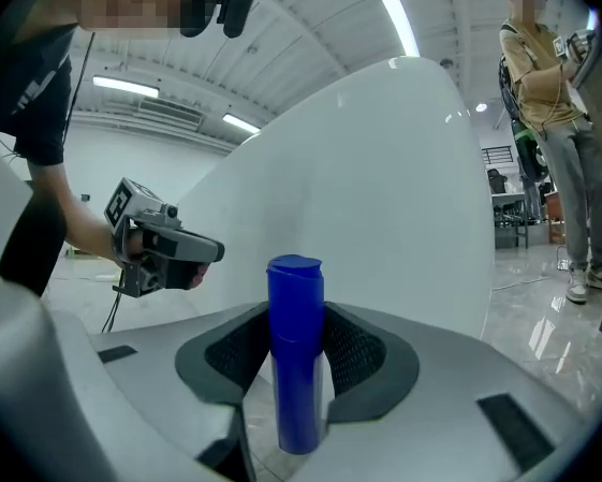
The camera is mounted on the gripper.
In this image, the depth of the tub @ (x=385, y=190) is roughly 180 millimeters.
The point at (x=310, y=213) lies at a distance from the point at (x=334, y=95) of about 200 millimeters.
As far as I can tell, the point at (x=182, y=110) is 2060 millimeters from the camera.
The point at (x=379, y=151) sits 176 millimeters from the camera.
The range from the camera to the point at (x=334, y=95) is 197 millimeters.
A straight line from the point at (x=182, y=110) to the tub @ (x=385, y=190) would be 3822 millimeters long.
